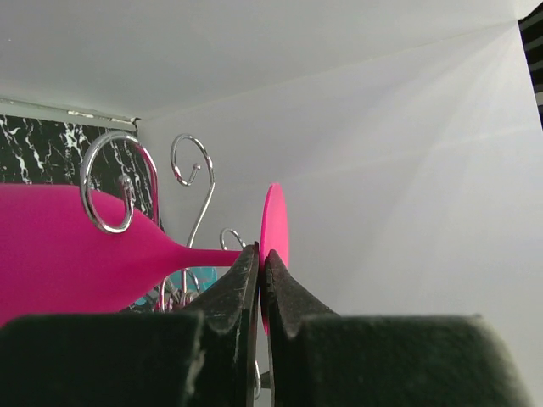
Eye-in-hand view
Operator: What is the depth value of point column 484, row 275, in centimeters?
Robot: about 81.3 cm
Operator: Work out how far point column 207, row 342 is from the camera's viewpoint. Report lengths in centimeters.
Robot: about 3.9 cm
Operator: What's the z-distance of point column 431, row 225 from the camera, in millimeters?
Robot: about 813 mm
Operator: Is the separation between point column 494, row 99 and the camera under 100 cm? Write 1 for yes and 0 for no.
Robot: 1
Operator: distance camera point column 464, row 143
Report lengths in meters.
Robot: about 0.784 m
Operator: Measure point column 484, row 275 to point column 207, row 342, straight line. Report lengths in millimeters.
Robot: about 961 mm
